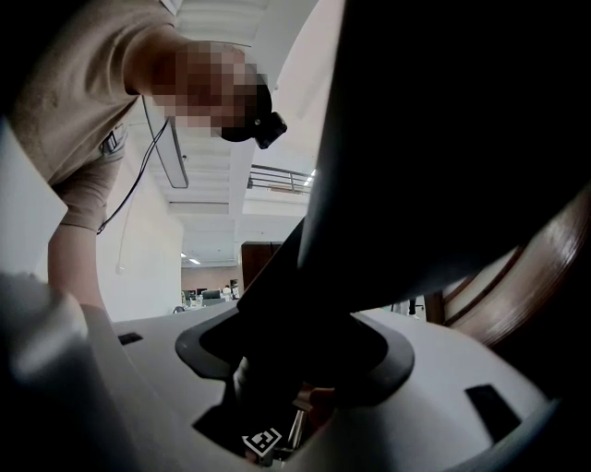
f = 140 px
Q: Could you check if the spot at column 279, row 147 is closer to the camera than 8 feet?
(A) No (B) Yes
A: (A)
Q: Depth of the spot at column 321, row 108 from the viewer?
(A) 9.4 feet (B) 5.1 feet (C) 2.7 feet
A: (A)
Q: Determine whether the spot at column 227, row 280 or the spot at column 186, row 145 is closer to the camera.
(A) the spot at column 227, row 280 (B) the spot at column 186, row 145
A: (B)
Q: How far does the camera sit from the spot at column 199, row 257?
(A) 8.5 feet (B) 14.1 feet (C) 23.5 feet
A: (B)
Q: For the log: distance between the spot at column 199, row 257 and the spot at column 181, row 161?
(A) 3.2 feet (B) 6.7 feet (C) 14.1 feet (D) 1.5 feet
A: (C)
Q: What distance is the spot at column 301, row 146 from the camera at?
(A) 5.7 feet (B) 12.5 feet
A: (B)
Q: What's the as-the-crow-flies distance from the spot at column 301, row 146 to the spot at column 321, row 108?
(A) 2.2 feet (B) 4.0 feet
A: (B)
